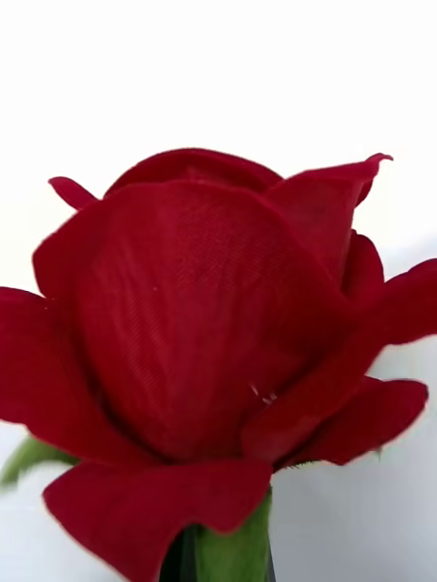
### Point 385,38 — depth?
18.0 centimetres

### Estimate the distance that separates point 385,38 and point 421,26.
2.3 centimetres

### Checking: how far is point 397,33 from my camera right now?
18.1 centimetres

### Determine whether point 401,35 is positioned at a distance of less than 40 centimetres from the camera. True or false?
true

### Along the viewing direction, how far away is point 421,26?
18.5 centimetres

